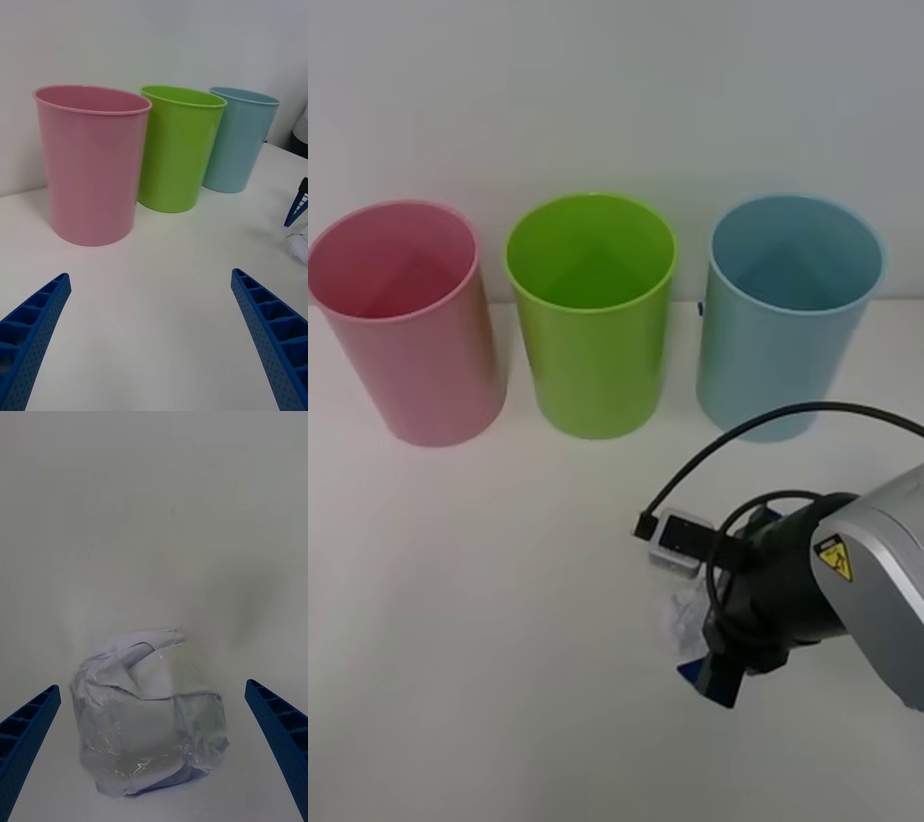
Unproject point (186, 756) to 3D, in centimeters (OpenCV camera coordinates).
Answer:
(1.4, 5.4, 9.8)

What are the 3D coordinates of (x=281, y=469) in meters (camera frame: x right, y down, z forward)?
(0.084, -0.097, 0.162)

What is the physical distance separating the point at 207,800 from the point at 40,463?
24.2 cm

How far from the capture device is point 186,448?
6.37 inches

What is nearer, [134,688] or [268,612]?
[134,688]

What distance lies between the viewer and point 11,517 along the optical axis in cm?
16.1

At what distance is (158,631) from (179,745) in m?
0.08

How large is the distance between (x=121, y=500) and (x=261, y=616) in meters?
0.12

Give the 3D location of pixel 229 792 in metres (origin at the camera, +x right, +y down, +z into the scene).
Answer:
(0.050, 0.112, 0.160)

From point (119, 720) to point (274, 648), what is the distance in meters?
0.12

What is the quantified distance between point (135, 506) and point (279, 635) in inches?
4.89

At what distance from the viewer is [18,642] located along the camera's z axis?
0.16 metres

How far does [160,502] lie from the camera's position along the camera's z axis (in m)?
0.16

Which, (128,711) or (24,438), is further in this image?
(24,438)

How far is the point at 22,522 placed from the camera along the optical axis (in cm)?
16.1

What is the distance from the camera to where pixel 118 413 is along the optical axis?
0.16 meters

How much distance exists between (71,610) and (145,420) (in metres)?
0.13

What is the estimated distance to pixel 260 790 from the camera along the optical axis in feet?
0.53

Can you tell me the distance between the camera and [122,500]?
0.529 ft

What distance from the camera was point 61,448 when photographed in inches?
6.35
